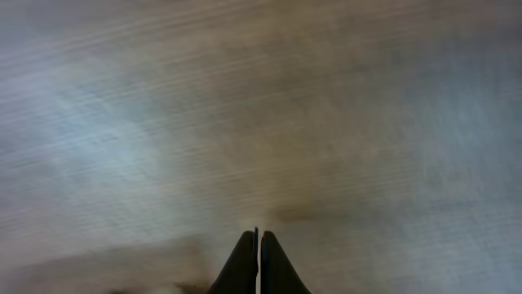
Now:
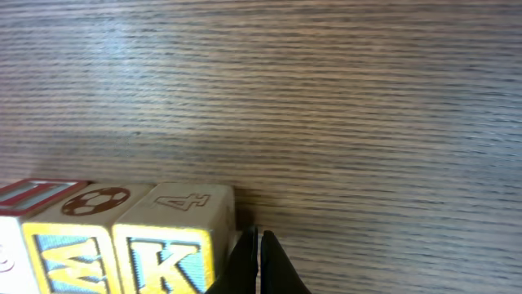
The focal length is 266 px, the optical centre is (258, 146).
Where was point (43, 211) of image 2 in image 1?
out of view
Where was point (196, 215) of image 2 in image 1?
out of view
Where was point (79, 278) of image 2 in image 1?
out of view
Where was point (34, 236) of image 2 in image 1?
out of view
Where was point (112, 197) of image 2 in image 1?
out of view
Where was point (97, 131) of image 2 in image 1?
[53, 254]
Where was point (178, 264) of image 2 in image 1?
out of view
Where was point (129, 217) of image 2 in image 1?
out of view
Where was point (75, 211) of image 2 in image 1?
out of view
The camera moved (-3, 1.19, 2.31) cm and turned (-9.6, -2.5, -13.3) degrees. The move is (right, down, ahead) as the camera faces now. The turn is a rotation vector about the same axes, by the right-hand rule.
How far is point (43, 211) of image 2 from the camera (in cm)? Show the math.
Same point in image 1: out of view, so can't triangulate
Estimated depth ≈ 8.6 cm
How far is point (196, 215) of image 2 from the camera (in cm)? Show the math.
Same point in image 1: out of view, so can't triangulate
Estimated depth ≈ 7.9 cm
